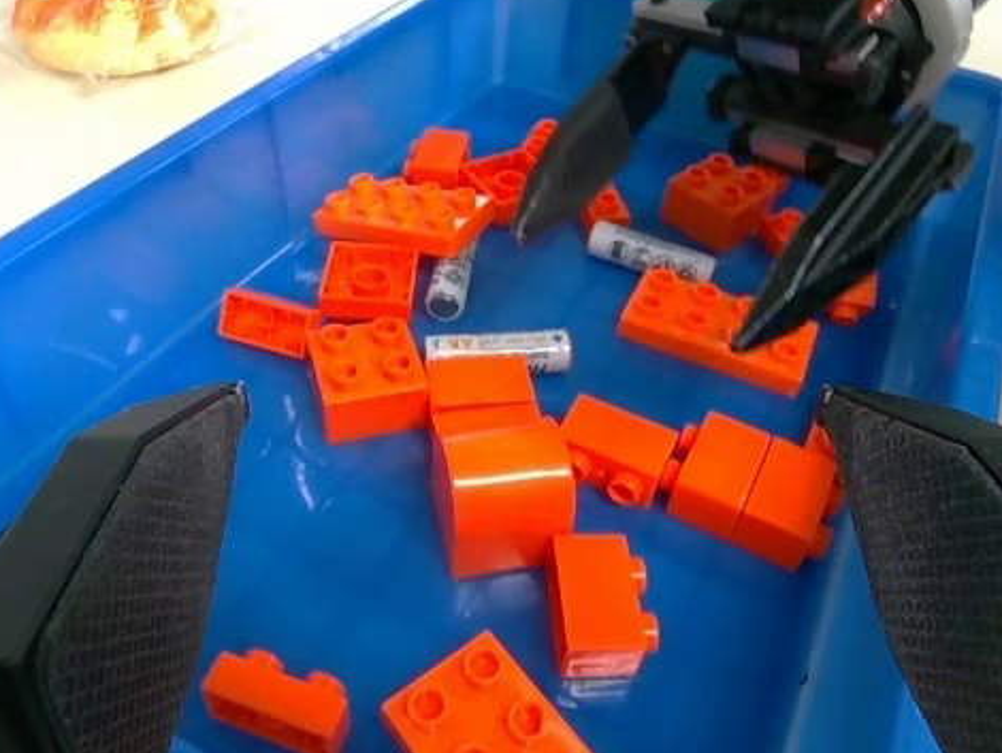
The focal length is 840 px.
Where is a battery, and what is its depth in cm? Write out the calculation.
Position in the image: (546, 348)
Opposite edges: (425, 350), (572, 350)
Size in the image = 572 - 425 = 147 px
True size ≈ 4.6 cm
Distance from the camera = focal length · true size / size in the image = 840 · 4.6 / 147 = 26.3 cm
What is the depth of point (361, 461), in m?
0.242
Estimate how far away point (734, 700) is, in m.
0.195
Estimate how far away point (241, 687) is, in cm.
18.0
